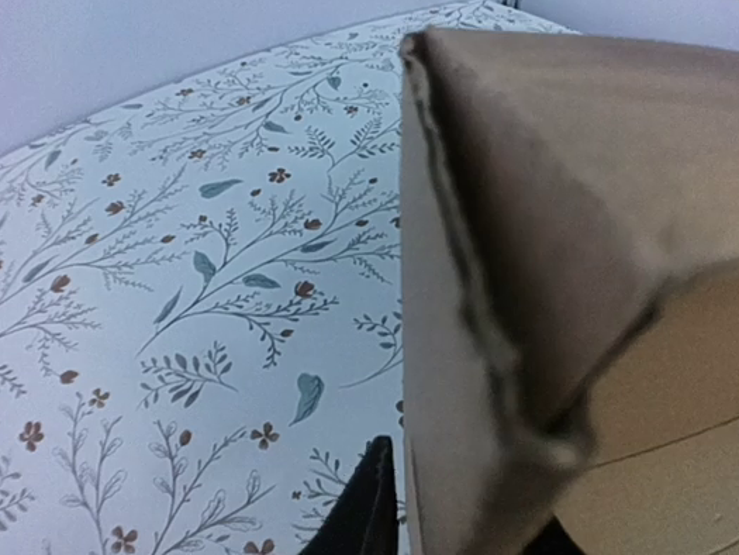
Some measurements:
I'd like the distance from the camera to the box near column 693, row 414. (Unit: mm)
=> 181
Say whether the arm needs to shift left or right to align with the box.
=> right
